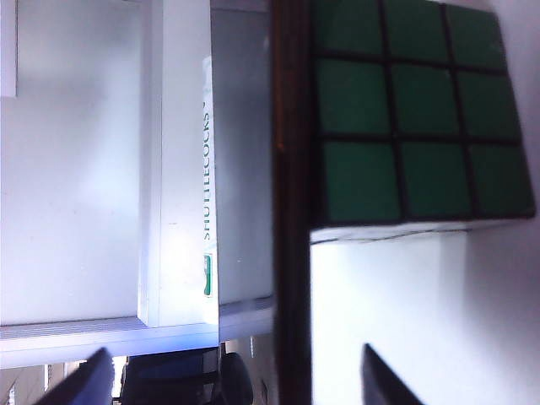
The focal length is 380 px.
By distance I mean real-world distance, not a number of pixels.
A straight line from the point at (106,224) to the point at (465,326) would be 61.7 cm long.
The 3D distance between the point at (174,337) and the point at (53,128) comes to 39.4 cm.
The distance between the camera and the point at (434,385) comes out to 13.4 cm.
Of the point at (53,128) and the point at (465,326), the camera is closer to the point at (465,326).
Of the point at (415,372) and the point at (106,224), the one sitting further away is the point at (106,224).
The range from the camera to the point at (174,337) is 66.3 cm.
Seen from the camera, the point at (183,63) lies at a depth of 63.7 cm.
